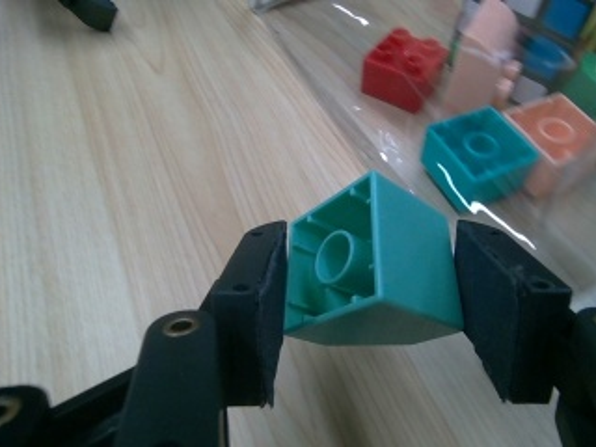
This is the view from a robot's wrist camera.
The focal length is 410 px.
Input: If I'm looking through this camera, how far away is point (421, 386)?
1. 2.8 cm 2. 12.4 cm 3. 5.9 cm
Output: 2
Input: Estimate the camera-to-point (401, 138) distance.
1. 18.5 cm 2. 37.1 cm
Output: 1
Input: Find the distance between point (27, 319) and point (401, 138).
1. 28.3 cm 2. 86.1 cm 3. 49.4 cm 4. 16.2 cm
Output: 4
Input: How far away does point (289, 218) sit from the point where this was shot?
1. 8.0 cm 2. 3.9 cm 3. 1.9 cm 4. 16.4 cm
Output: 4
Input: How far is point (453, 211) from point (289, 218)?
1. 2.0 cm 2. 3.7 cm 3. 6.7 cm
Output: 3
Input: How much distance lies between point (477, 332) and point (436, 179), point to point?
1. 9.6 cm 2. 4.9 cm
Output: 1
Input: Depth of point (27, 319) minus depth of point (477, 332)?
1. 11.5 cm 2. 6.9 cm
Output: 2
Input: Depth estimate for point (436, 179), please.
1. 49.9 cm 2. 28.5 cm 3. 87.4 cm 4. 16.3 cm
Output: 4
